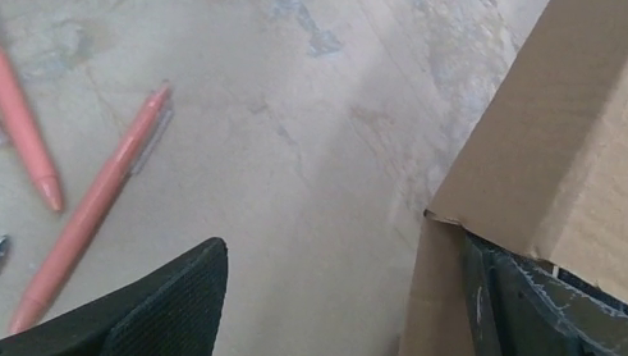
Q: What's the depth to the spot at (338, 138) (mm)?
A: 366 millimetres.
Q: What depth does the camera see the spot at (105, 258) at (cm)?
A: 28.2 centimetres.
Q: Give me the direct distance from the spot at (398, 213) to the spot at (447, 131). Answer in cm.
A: 8.8 centimetres.
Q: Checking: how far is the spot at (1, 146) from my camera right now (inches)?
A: 11.0 inches.
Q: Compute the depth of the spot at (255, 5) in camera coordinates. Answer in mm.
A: 375 millimetres.
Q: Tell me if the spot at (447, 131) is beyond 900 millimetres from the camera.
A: No.
